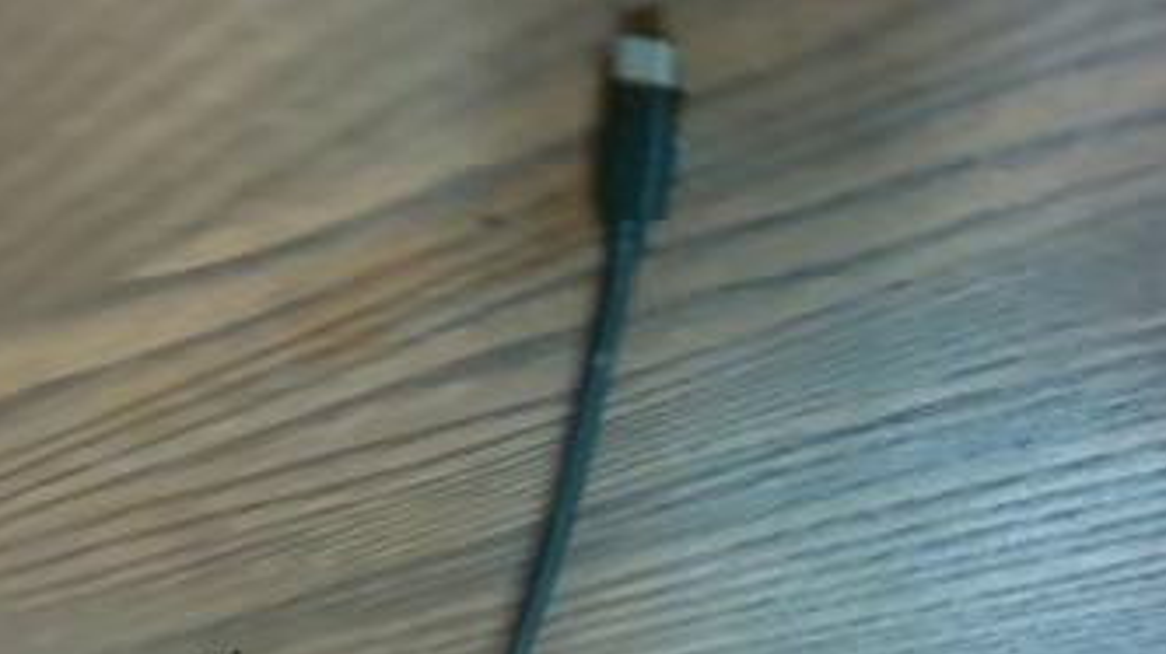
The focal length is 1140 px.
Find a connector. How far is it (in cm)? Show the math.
Position in the image: (642, 68)
Edge pixels: (626, 227), (652, 12)
Size in pixels = √((652 - 626)² + (227 - 12)²) = 217 px
Real size ≈ 3.3 cm
Distance = focal length · real size / size in pixels = 1140 · 3.3 / 217 = 17.3 cm
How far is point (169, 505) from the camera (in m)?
0.23
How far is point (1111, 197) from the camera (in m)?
0.17
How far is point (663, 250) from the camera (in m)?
0.18
